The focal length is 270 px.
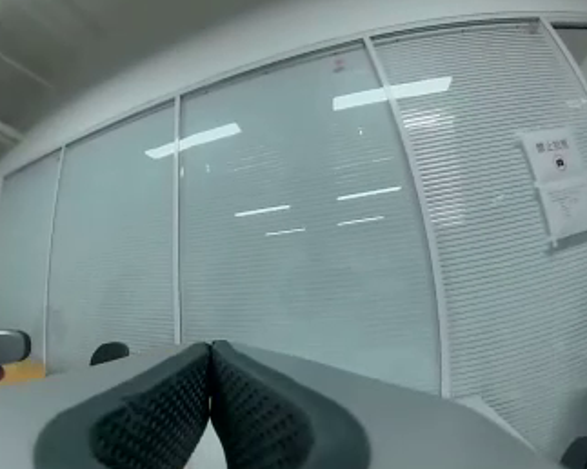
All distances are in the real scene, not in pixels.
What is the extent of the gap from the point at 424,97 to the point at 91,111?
2.212 metres

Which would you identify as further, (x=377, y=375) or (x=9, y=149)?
(x=9, y=149)

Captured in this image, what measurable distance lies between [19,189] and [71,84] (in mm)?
1121

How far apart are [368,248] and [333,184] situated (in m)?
0.309

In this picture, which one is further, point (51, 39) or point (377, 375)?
point (51, 39)

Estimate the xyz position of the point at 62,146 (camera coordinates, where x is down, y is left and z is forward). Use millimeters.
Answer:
(-678, 1766, 1576)

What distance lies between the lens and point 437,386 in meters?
1.038

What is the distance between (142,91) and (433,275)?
1970mm

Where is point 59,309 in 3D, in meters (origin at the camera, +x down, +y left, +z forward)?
(0.543, 1.456, 1.338)

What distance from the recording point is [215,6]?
1570mm

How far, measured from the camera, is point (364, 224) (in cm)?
119.3

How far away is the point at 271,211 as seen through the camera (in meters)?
1.261

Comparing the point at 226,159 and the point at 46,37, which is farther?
the point at 46,37

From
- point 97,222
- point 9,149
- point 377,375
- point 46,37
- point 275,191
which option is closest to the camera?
point 377,375

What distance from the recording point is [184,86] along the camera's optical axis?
1.466 metres

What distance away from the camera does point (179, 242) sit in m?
1.295

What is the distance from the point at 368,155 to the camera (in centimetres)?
123.7

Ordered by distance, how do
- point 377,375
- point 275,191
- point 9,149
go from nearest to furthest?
point 377,375, point 275,191, point 9,149

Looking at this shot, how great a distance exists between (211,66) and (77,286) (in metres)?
1.639

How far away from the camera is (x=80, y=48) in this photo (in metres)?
1.841

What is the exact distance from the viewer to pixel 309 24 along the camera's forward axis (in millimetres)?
1406

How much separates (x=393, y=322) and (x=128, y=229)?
4.548 ft

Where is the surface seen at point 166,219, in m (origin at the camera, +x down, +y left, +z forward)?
(-0.073, 0.657, 1.332)
